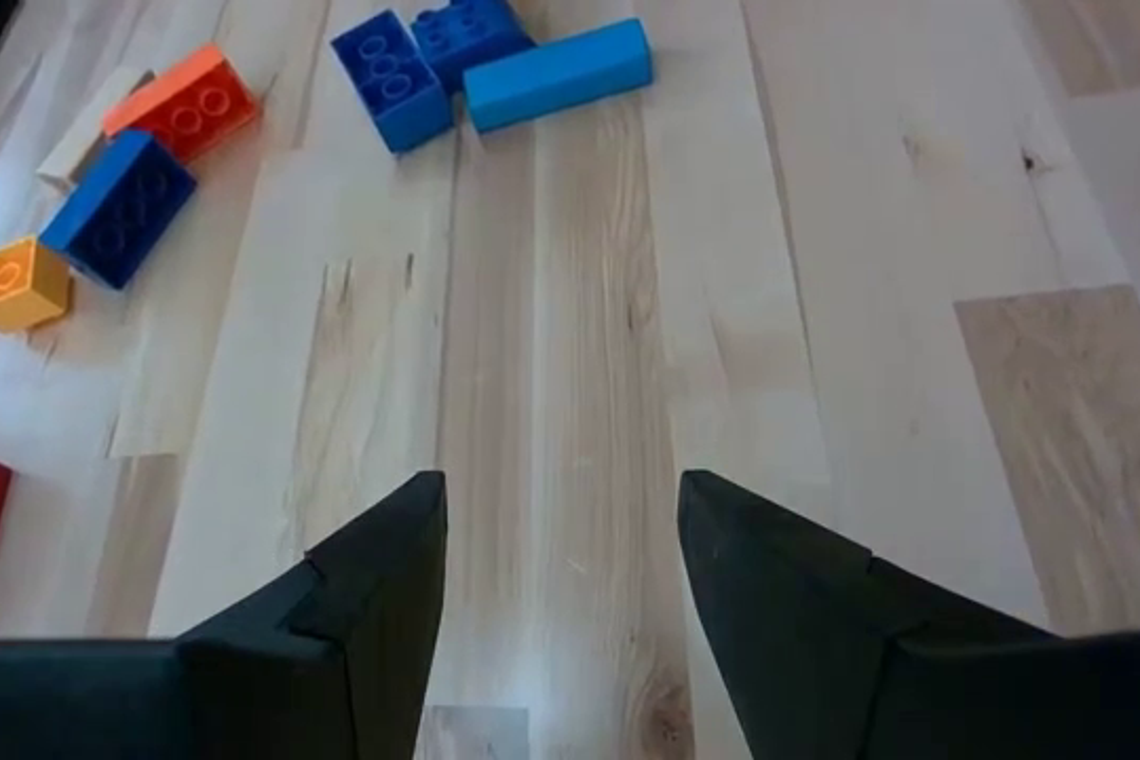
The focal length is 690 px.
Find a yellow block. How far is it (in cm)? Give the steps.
Pixel: (20, 283)
Edges: (19, 241), (19, 330)
Size in pixels = 330 − 241 = 89 px
Physical size ≈ 3.9 cm
Distance from the camera = focal length × physical size / size in pixels = 690 × 3.9 / 89 = 30.2 cm
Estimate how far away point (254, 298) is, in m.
0.28
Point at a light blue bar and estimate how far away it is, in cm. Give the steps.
Pixel: (587, 66)
Edges: (468, 101), (648, 48)
Size in pixels = √((648 − 468)² + (101 − 48)²) = 188 px
Physical size ≈ 7.4 cm
Distance from the camera = focal length × physical size / size in pixels = 690 × 7.4 / 188 = 27.2 cm
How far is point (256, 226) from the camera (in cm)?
30.0
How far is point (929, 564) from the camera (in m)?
0.18
